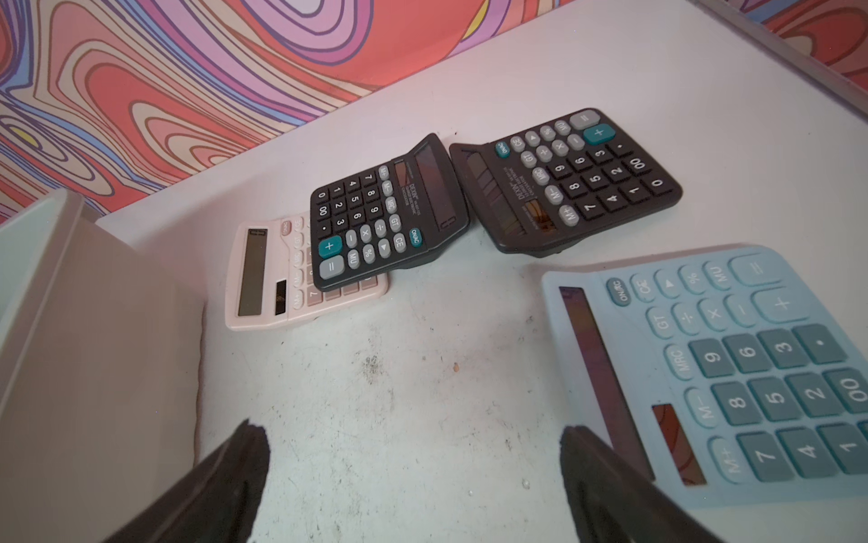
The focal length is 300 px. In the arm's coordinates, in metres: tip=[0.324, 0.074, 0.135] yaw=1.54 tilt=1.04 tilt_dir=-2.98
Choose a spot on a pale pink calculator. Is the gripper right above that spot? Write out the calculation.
Pale pink calculator: pixel (263, 277)
Spot straight below the gripper: (479, 458)
Error right in the picture ≈ -0.199 m
Error up in the picture ≈ 0.147 m
Picture right, in the arm's axes = (cos(yaw), sin(yaw)) = (cos(1.54), sin(1.54)) = (0.031, 1.000)
Picture up, in the arm's axes = (-sin(yaw), cos(yaw)) = (-1.000, 0.031)
Move = error right × picture right + error up × picture up = -0.199 × (0.031, 1.000) + 0.147 × (-1.000, 0.031) = (-0.153, -0.194) m
Goal = tip + move = (0.324, 0.074) + (-0.153, -0.194) = (0.171, -0.120) m
Distance to move = √((-0.153)² + (-0.194)²) = 0.247 m
Lined up (within 0.02 m)? 0.247 ≥ 0.02, so no
